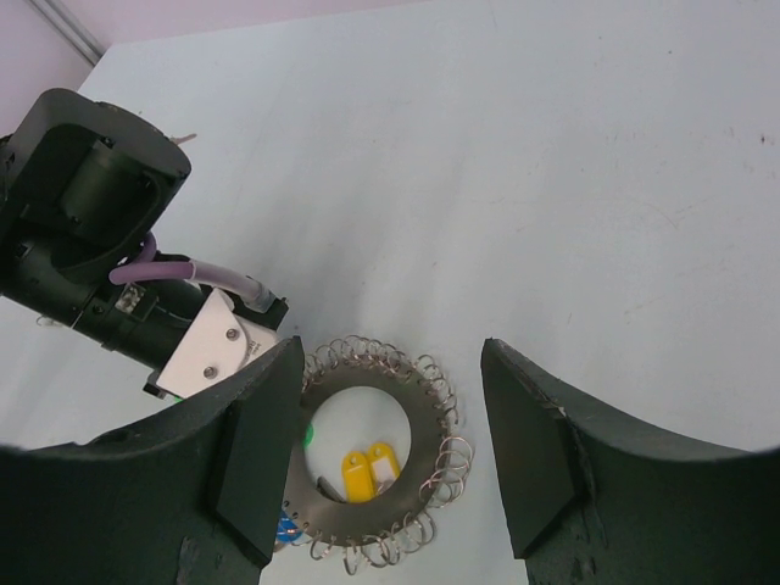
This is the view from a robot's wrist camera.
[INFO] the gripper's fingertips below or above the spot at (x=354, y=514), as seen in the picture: above
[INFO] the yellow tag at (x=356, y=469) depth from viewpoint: 33.8 cm
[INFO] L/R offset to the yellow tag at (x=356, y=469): left: 2.6 cm
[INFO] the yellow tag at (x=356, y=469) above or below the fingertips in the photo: below
